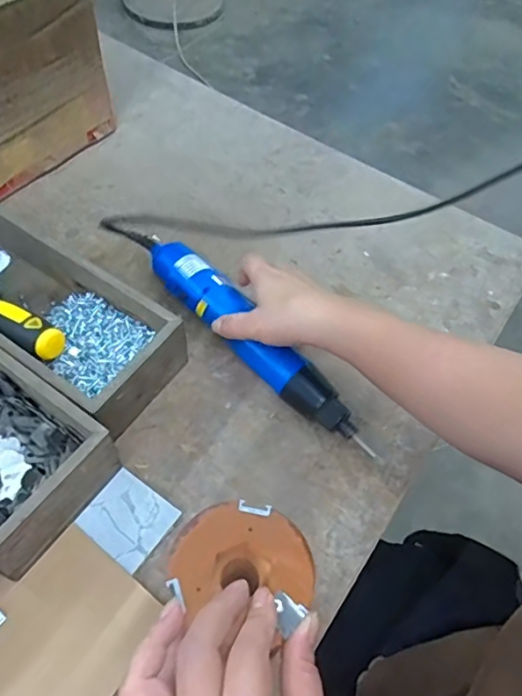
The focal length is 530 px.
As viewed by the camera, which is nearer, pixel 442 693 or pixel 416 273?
pixel 442 693

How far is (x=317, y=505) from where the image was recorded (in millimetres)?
406

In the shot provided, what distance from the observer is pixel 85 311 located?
1.488 ft

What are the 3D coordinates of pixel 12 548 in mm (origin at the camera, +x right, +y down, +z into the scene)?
(-147, 119, 316)

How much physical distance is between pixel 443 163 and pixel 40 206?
58.89 inches

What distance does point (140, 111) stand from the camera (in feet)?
2.14

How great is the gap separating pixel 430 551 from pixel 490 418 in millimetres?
205

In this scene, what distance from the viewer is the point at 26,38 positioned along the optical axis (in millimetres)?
479

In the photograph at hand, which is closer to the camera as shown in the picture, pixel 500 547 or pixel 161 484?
pixel 161 484

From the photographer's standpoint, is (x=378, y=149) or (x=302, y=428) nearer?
(x=302, y=428)

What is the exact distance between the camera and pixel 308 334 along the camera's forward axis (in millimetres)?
377

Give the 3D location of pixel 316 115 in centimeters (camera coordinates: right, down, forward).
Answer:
(18.2, -75.7, 174.0)

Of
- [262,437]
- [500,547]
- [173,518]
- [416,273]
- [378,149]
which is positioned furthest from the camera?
[378,149]

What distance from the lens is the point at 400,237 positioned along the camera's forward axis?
0.56 m

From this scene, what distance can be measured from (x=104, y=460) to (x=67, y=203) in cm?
32.1

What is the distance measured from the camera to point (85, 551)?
1.209 ft

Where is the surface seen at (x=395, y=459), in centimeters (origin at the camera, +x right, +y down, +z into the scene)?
(10.9, 9.0, 43.1)

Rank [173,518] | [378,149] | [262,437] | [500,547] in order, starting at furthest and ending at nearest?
[378,149], [500,547], [262,437], [173,518]

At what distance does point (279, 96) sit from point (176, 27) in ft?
1.73

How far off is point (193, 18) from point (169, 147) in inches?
70.33

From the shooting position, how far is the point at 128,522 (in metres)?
0.38

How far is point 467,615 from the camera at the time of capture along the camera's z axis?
0.41 metres

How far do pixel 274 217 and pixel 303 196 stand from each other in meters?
0.05
